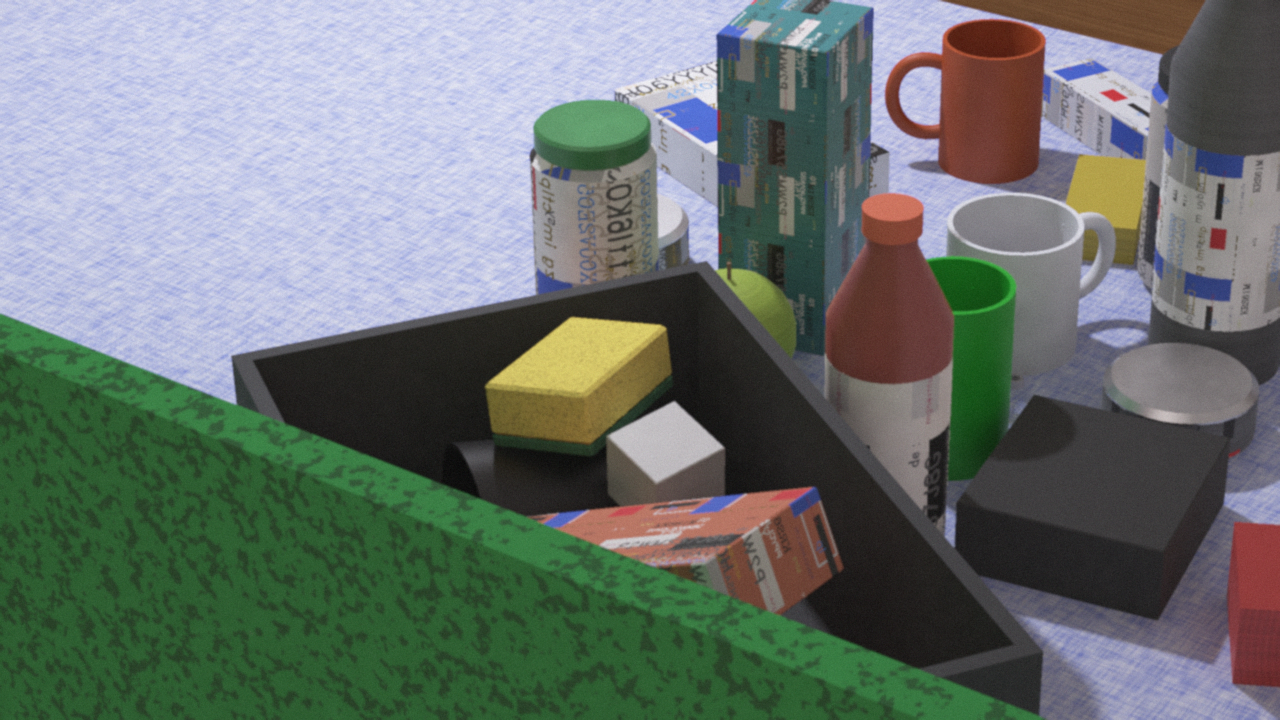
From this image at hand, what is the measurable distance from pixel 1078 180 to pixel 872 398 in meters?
0.45

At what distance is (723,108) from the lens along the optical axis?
1.56 metres

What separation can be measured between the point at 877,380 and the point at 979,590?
0.18 metres

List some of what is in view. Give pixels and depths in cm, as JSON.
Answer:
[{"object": "box", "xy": [795, 149], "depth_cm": 155.3}, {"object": "block", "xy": [1110, 198], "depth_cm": 172.6}]

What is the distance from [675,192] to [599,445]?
1.583 ft

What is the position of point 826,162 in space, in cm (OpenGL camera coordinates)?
(10.5, 11.2, -154.8)

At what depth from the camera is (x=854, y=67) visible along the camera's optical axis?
61.35 inches

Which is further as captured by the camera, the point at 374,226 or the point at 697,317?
the point at 374,226

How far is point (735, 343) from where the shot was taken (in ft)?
4.66

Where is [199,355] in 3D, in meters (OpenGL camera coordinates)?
(-0.262, 0.003, -1.629)

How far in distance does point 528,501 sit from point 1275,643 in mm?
368

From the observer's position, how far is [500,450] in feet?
4.47

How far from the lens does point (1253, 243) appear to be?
1.52 meters

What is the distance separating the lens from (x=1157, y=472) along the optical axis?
1417 mm

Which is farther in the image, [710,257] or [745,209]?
[710,257]

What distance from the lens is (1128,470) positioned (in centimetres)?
142.0

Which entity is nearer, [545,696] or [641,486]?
[545,696]

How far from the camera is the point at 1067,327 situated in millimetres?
1587
